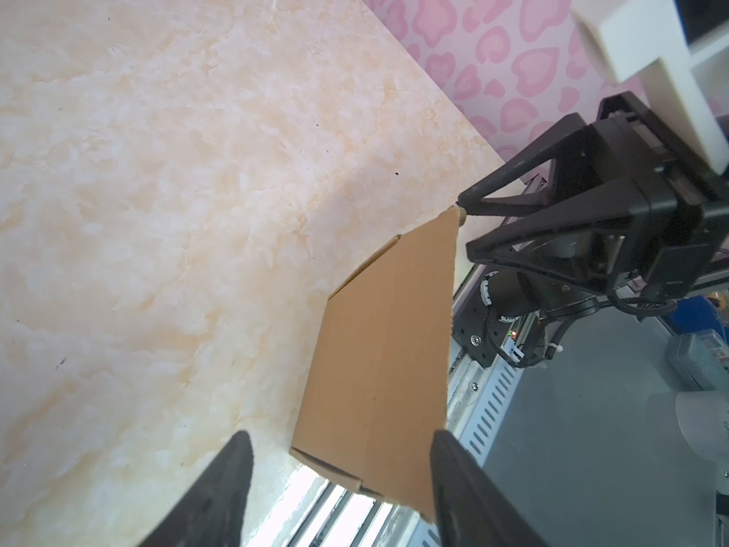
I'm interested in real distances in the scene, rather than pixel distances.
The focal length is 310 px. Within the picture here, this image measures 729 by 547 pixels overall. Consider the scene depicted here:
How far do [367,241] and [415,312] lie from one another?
0.233 metres

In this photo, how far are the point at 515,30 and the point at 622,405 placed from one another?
60.0 centimetres

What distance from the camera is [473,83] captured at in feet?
2.071

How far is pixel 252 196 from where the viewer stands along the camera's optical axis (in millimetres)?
354

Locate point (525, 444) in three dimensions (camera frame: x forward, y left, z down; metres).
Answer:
(0.400, -0.199, 0.200)

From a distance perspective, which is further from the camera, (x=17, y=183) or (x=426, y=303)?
(x=17, y=183)

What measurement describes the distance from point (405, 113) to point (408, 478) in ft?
1.728

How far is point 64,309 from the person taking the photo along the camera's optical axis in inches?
9.53

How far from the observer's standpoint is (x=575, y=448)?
43.1 centimetres

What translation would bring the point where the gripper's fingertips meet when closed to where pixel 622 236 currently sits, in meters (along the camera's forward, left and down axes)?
(0.064, -0.132, -0.067)

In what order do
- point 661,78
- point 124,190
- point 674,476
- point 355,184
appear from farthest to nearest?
point 674,476 > point 355,184 > point 124,190 > point 661,78

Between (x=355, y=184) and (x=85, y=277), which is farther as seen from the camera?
(x=355, y=184)

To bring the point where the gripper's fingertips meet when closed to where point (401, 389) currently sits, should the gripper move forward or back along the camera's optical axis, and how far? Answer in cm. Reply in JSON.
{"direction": "forward", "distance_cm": 7.3}

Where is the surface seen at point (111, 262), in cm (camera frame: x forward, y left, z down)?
(26.8, 23.7, -1.0)

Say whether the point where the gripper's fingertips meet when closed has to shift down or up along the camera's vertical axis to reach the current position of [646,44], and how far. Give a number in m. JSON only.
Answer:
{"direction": "up", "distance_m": 0.131}

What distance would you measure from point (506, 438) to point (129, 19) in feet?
2.229

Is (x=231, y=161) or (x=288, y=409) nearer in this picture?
(x=288, y=409)

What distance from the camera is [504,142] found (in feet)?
2.170

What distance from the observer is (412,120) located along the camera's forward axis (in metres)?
0.536

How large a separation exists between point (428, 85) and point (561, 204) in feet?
1.705

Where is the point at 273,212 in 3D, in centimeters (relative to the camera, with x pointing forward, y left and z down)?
(36.0, 11.1, -6.9)

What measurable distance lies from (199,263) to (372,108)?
36.2cm

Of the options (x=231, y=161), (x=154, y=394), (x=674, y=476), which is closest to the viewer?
(x=154, y=394)

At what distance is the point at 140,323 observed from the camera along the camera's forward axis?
0.863 feet

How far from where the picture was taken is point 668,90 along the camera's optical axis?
0.461 ft

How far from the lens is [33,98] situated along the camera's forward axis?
285 millimetres

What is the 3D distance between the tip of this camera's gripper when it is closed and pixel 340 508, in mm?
248
